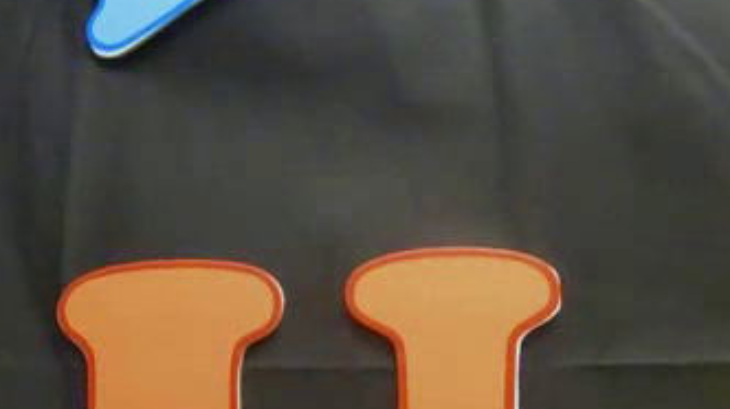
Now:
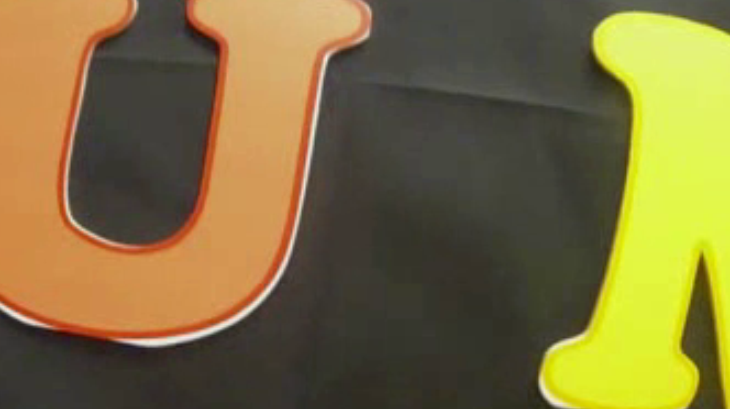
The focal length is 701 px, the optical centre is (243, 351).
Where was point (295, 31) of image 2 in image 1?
[478, 316]
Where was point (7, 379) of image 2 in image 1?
out of view
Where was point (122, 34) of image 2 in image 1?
[272, 334]
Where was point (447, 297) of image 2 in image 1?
out of view
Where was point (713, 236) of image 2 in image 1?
out of view
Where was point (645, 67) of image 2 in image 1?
out of view
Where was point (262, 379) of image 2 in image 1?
out of view
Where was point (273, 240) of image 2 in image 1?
out of view
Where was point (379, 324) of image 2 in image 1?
out of view
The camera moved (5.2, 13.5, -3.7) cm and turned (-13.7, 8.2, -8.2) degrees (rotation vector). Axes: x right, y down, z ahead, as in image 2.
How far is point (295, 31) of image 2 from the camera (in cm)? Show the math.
Match in image 1: (478, 316)
Lens distortion: too large to triangulate
Depth: about 40.9 cm
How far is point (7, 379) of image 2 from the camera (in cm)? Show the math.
Match in image 1: out of view, so can't triangulate
Depth: about 48.5 cm
